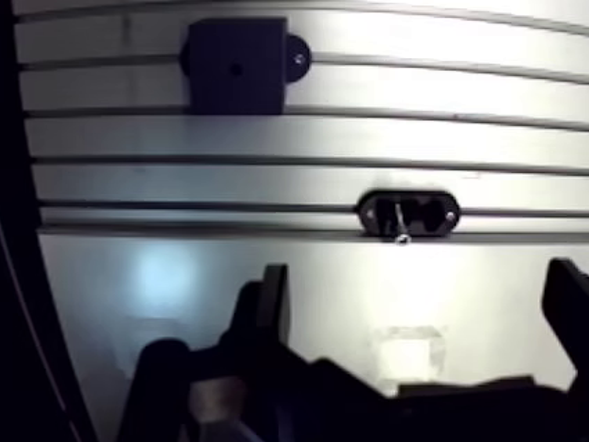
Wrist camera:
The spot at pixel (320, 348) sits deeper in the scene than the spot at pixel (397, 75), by 12.9 centimetres.
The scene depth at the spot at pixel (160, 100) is 48.6 centimetres.
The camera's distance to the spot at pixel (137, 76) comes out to 47.6 centimetres.
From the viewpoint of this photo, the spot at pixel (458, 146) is 49.8 centimetres away.
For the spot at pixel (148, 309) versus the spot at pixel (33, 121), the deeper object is the spot at pixel (148, 309).
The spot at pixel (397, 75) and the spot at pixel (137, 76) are 24.3 centimetres apart.
